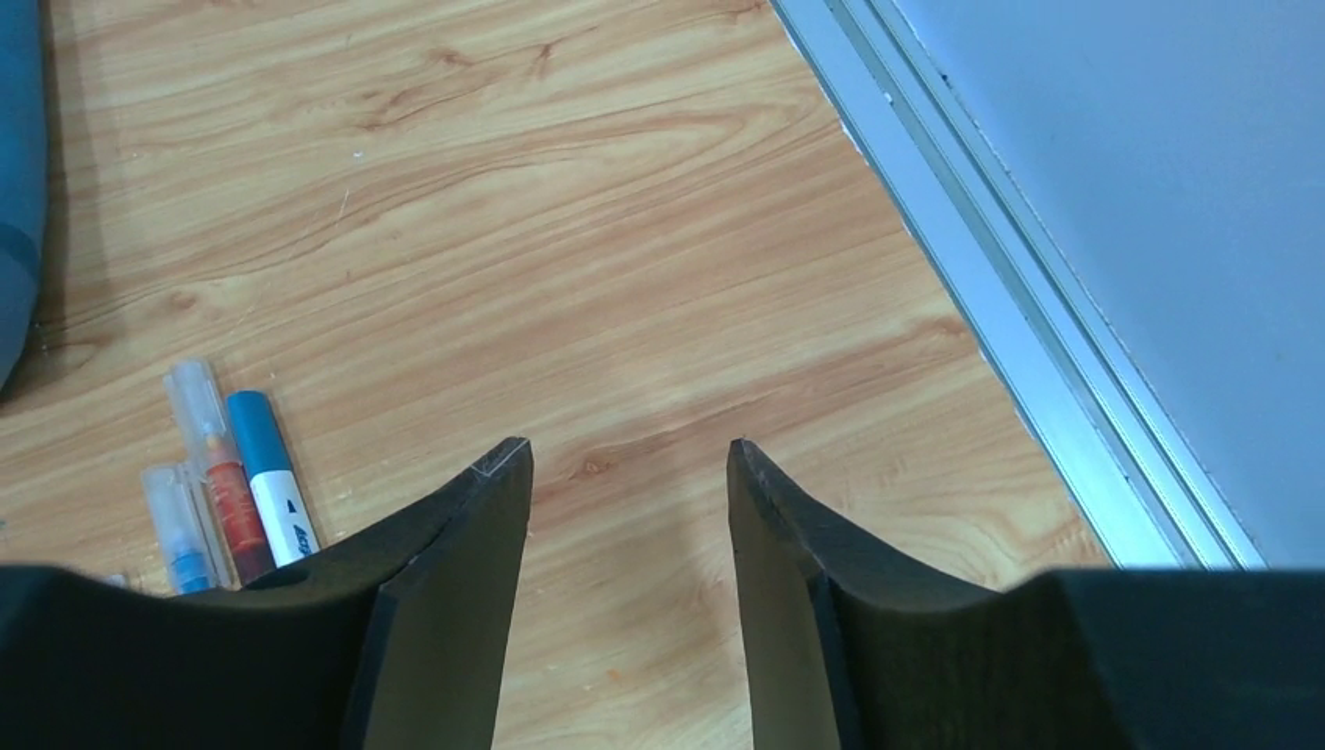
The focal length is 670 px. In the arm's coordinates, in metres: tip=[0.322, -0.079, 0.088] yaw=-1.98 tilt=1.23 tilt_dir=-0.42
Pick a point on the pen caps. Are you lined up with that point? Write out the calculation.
Pen caps: at (197, 399)
Where the gripper would land if lowered vertically: (631, 515)
Offset right in the image ≈ -0.146 m
Offset up in the image ≈ 0.036 m
Image right, in the arm's axes = (cos(yaw), sin(yaw)) = (cos(-1.98), sin(-1.98)) = (-0.398, -0.917)
Image up, in the arm's axes = (-sin(yaw), cos(yaw)) = (0.917, -0.398)
Move = offset right × image right + offset up × image up = -0.146 × (-0.398, -0.917) + 0.036 × (0.917, -0.398) = (0.091, 0.120) m
Goal = tip + move = (0.322, -0.079) + (0.091, 0.120) = (0.413, 0.041) m
Distance to move = √(0.091² + 0.120²) = 0.151 m
Lined up (within 0.02 m)? 0.151 ≥ 0.02, so no
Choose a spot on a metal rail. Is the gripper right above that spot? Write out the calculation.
Metal rail: at (1000, 313)
Where the gripper would land if lowered vertically: (631, 515)
Offset right in the image ≈ 0.140 m
Offset up in the image ≈ 0.077 m
Image right, in the arm's axes = (cos(yaw), sin(yaw)) = (cos(-1.98), sin(-1.98)) = (-0.398, -0.917)
Image up, in the arm's axes = (-sin(yaw), cos(yaw)) = (0.917, -0.398)
Move = offset right × image right + offset up × image up = 0.140 × (-0.398, -0.917) + 0.077 × (0.917, -0.398) = (0.015, -0.159) m
Goal = tip + move = (0.322, -0.079) + (0.015, -0.159) = (0.337, -0.238) m
Distance to move = √(0.015² + (-0.159)²) = 0.160 m
Lined up (within 0.02 m)? 0.160 ≥ 0.02, so no
